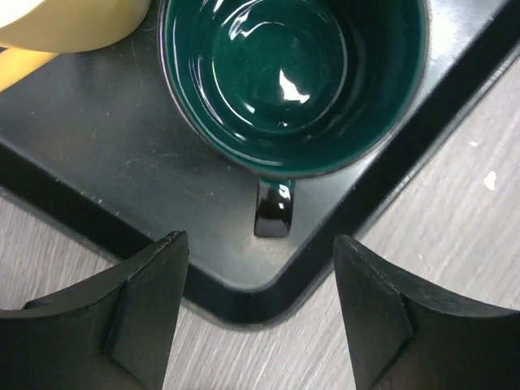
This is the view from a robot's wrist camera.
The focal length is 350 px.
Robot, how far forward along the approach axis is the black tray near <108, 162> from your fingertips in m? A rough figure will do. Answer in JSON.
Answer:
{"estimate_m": 0.07}
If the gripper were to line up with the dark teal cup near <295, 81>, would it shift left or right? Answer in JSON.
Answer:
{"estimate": "right"}
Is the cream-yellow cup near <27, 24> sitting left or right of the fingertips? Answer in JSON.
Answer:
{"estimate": "left"}
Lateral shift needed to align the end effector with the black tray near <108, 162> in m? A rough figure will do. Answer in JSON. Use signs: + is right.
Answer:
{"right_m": -0.09}
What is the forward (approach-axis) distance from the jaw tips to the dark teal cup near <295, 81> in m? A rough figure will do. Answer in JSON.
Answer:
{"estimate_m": 0.08}
